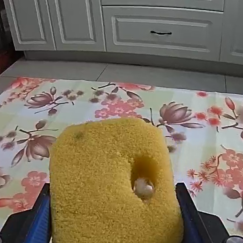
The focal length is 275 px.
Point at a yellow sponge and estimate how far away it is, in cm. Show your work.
Position in the image: (113, 190)
Endpoints: (51, 203), (174, 184)
Span in pixels = sqrt((174 - 51)**2 + (203 - 184)**2) = 124 px
Actual span ~ 5.0 cm
Distance = focal length * actual span / span in pixels = 275 * 5.0 / 124 = 11.1 cm
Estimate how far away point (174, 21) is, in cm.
151.6
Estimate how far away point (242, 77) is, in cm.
160.7
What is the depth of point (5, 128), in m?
0.398
